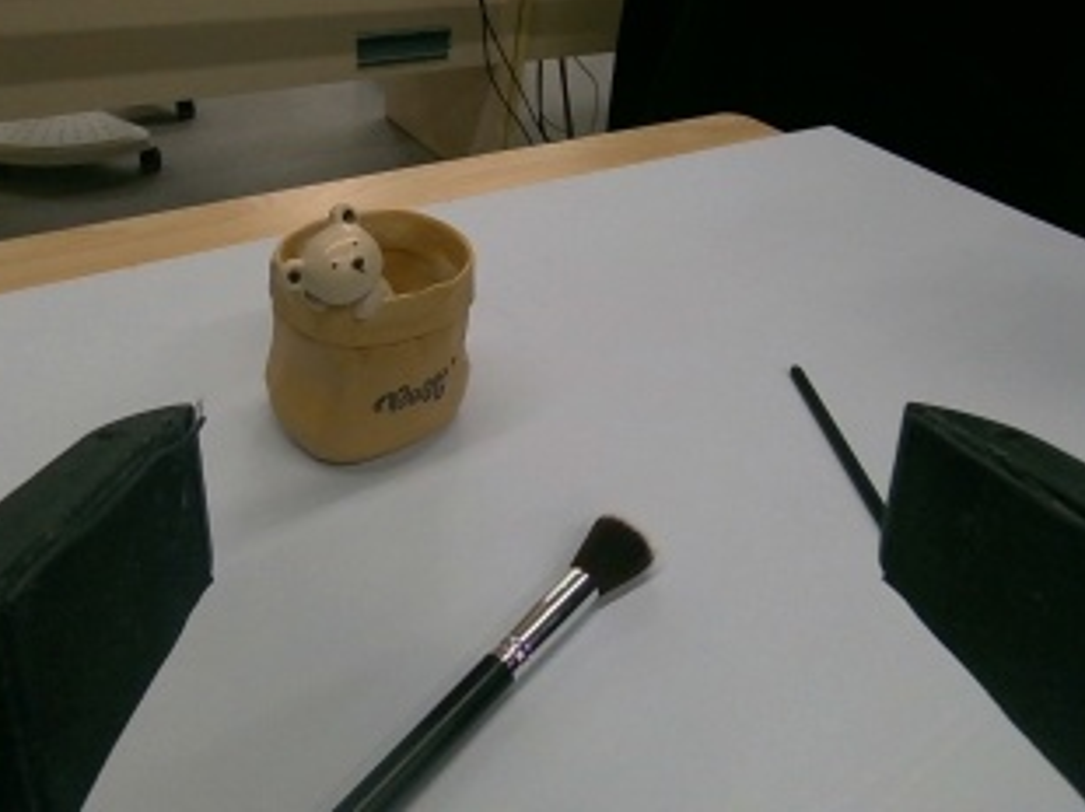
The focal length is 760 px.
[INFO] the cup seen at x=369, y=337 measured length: 10.3 centimeters
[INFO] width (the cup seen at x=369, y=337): 7.3 centimeters
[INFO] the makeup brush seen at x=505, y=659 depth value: 24.0 centimeters
